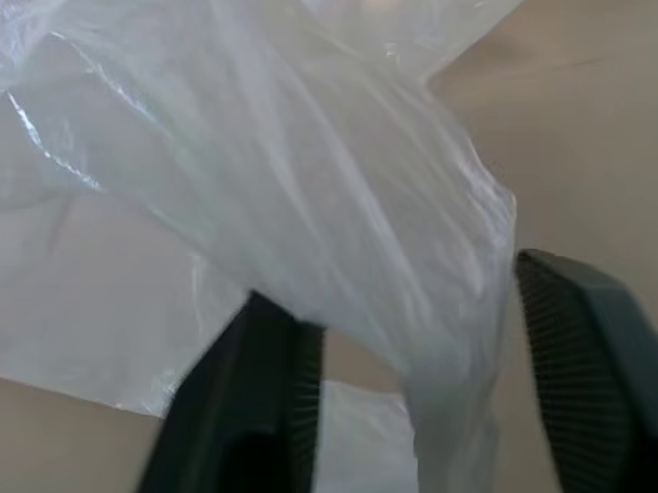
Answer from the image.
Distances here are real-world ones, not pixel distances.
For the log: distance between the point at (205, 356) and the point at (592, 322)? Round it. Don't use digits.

Five centimetres

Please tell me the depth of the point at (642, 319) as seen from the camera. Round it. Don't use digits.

Seven centimetres

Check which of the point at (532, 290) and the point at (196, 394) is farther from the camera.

The point at (532, 290)

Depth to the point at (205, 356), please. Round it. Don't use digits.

Seven centimetres

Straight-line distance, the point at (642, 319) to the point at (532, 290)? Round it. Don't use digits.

Two centimetres

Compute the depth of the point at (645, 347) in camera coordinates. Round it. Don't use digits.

Seven centimetres

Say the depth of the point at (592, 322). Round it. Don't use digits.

Seven centimetres

